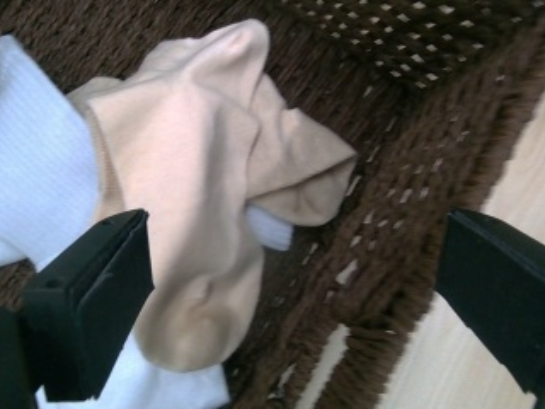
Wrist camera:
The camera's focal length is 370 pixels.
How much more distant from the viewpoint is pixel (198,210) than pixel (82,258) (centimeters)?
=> 9.0cm
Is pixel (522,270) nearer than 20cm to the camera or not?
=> yes
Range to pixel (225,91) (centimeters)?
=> 18.3cm
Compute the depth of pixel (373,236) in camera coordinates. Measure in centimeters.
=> 16.0cm
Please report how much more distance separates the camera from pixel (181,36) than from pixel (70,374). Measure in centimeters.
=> 16.1cm
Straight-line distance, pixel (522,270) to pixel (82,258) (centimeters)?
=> 8.3cm
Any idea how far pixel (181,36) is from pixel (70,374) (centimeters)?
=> 20.9cm
